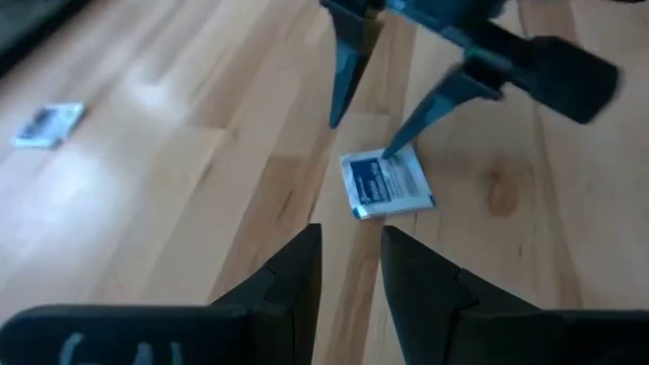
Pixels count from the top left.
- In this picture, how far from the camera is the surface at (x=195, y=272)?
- Maybe 19.2 cm.
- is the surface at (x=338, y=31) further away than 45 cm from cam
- no
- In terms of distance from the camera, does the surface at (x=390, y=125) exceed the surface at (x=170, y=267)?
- yes
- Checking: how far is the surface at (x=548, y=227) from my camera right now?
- About 18.2 cm.
